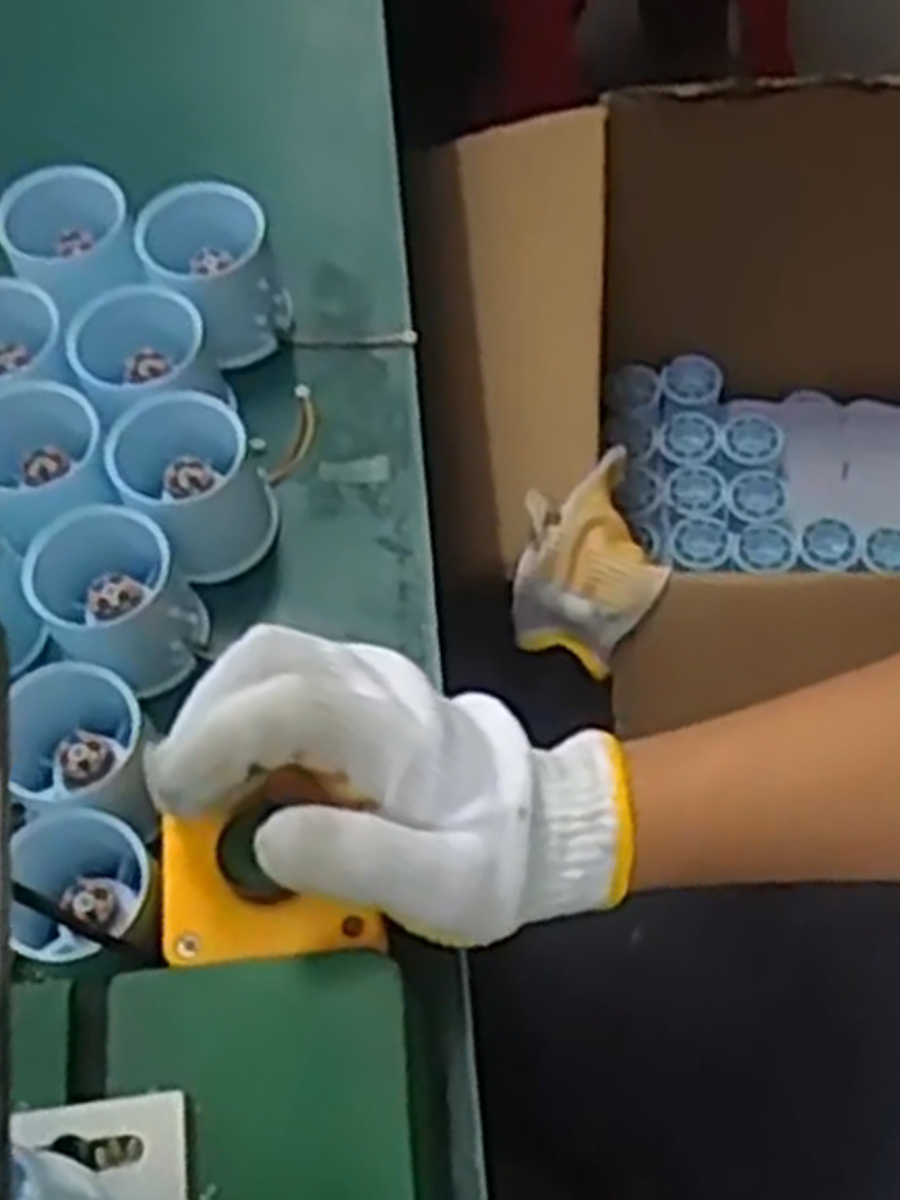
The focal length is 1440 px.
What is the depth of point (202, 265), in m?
0.572
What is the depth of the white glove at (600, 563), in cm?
93.3
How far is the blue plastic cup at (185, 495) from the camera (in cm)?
55.8
